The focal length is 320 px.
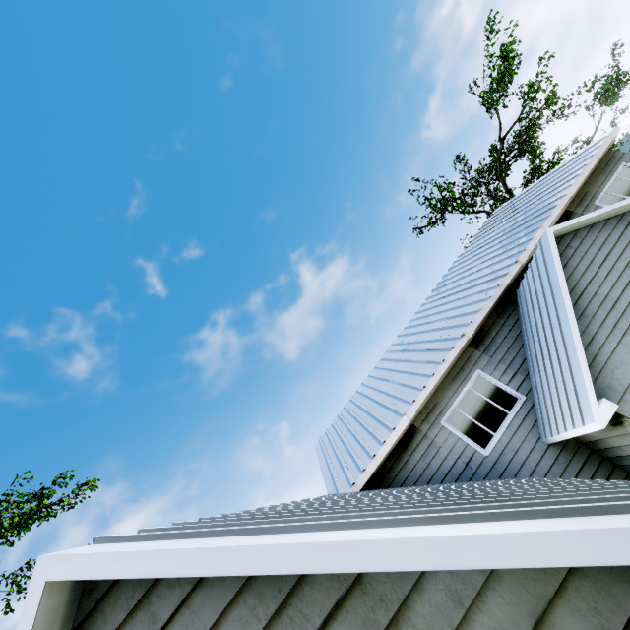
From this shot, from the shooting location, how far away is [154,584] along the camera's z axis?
2.23 m

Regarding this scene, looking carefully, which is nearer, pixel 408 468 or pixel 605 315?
pixel 605 315

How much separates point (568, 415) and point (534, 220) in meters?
7.53

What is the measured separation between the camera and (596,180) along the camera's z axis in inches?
428

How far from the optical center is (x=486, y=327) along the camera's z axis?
9.94 m

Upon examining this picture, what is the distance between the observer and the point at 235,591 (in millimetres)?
2031

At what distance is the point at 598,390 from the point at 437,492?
388 centimetres

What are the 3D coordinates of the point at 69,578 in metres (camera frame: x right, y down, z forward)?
(-1.66, 1.77, 2.12)

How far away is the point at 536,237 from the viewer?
10.0 m

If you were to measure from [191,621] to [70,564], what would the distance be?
0.93m

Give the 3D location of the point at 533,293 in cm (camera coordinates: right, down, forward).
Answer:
(580, -56, 838)

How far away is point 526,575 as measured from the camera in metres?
1.64

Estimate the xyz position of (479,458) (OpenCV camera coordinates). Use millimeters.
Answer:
(4466, 3879, 8531)

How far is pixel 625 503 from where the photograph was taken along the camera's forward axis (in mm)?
1727

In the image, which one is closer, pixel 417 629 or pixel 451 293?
pixel 417 629

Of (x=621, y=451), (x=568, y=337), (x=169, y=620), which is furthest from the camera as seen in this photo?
(x=621, y=451)

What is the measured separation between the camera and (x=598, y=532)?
1.42m

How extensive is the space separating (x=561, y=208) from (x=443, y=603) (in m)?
12.3

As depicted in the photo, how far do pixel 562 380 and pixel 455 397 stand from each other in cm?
309

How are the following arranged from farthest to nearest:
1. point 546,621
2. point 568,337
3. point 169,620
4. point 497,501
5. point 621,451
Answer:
point 621,451, point 568,337, point 497,501, point 169,620, point 546,621

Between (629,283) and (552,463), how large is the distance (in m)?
4.69

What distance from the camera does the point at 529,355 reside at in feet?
28.9

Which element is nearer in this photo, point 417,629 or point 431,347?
point 417,629
